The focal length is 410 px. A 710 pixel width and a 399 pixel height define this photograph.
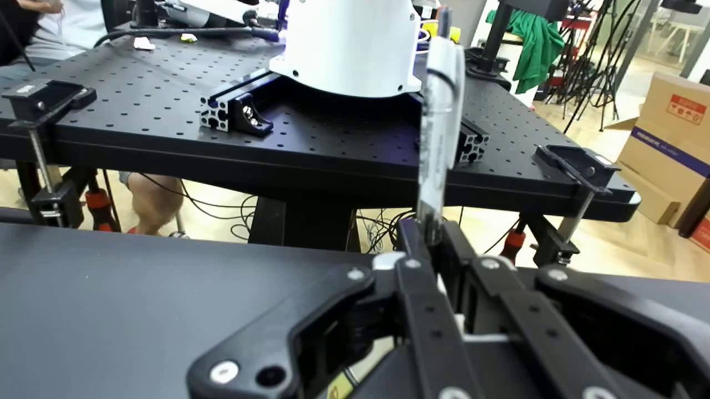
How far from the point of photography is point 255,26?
539mm

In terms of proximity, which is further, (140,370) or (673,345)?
(140,370)

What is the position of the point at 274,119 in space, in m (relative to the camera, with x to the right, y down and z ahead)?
(-0.089, -0.087, 0.434)

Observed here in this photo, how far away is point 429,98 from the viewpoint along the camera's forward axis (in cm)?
14.6

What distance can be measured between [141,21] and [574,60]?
13.876 feet

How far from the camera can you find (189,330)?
271 mm

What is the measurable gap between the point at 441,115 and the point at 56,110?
1.176 ft

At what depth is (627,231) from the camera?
6.711 feet

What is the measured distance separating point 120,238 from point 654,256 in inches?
86.80

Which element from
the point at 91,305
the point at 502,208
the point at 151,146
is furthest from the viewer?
the point at 502,208

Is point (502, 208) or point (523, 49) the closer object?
point (502, 208)

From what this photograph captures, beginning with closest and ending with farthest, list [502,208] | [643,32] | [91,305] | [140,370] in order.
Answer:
[140,370]
[91,305]
[502,208]
[643,32]

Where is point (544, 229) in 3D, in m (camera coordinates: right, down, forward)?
(0.203, 0.031, 0.441)

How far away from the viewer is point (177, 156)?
368mm

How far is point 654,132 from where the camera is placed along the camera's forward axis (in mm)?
2218

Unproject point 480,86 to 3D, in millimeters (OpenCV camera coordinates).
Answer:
(221, -207, 730)

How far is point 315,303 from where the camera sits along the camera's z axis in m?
0.106

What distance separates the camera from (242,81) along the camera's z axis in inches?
16.93

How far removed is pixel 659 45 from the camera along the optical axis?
451.2 cm

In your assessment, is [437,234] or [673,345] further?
[437,234]

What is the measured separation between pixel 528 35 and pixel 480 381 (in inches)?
118.45

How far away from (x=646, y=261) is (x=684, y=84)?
978mm

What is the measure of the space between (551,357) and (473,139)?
1.137 ft
